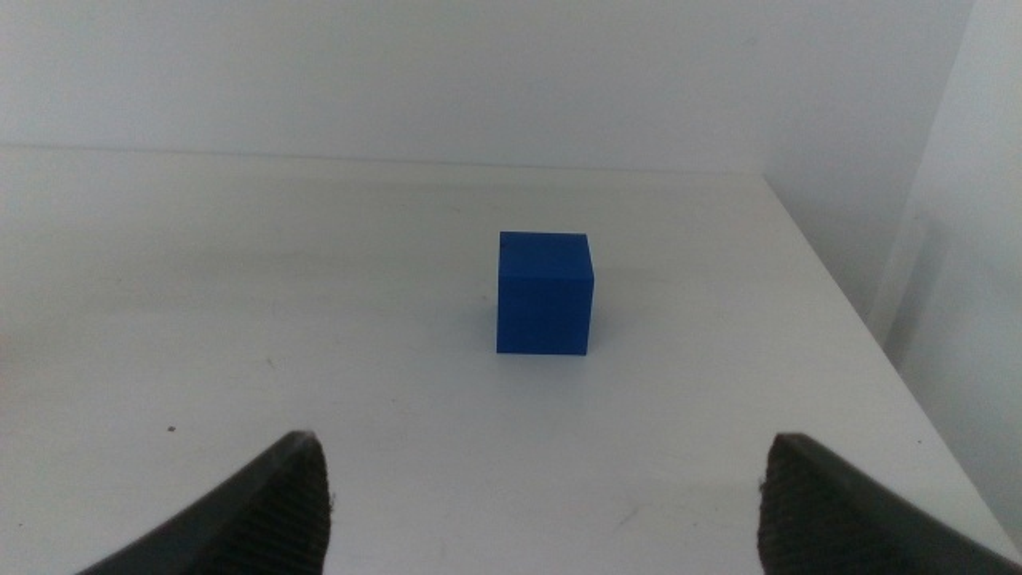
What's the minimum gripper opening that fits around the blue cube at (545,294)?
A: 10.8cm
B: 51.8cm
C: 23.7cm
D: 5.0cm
D

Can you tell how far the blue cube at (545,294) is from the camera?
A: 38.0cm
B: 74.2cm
A

